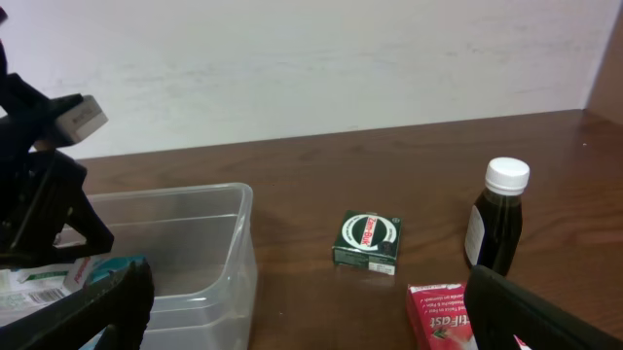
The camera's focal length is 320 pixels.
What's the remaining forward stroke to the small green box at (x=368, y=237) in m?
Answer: 0.194 m
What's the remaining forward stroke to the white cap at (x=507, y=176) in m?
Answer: 0.154 m
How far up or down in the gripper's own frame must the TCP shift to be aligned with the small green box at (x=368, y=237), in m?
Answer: 0.121 m down
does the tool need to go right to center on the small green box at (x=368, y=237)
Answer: yes
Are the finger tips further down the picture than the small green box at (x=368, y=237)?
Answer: yes
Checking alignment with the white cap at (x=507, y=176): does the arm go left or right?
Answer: right
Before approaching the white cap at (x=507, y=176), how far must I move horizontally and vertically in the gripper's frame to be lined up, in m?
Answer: 0.156 m right and 0.034 m down
